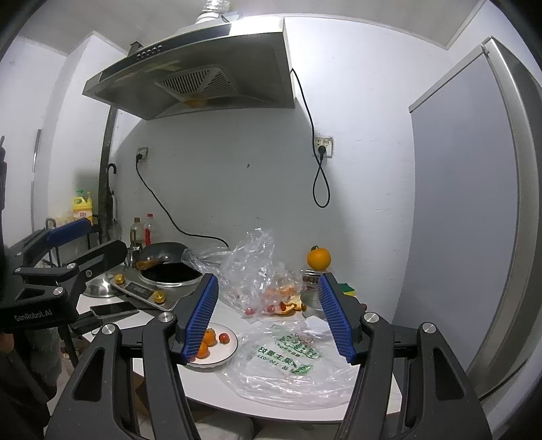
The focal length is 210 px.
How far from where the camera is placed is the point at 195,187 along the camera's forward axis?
38.94 inches

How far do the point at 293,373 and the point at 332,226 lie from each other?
0.642 meters

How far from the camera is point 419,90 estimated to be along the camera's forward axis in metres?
0.744

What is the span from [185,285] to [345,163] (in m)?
0.817

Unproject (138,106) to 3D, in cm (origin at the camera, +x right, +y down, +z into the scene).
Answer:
(-69.3, -61.4, 83.5)

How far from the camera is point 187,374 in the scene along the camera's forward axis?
34.6cm

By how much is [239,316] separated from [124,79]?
40.00 inches

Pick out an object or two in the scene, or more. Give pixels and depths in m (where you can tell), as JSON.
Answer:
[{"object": "fridge", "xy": [474, 220]}, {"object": "wok", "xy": [162, 260], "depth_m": 0.725}, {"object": "crumpled clear bag", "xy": [257, 277]}, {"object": "phone", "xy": [113, 308], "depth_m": 0.491}, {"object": "flat printed plastic bag", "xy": [288, 365], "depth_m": 0.412}, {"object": "large orange", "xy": [318, 259], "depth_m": 0.779}]

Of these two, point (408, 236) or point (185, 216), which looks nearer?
point (408, 236)

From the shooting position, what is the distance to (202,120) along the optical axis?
963 mm

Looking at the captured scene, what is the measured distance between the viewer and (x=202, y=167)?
3.204 ft

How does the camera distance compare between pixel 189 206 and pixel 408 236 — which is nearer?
pixel 408 236

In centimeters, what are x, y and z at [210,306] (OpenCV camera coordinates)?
(-3.1, 4.6, 10.3)

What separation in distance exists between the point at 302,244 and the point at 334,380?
0.635 metres

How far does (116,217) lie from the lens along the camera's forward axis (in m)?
1.082

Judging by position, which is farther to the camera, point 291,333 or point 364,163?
point 364,163

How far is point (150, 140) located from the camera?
102.8cm

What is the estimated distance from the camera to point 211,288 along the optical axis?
0.355ft
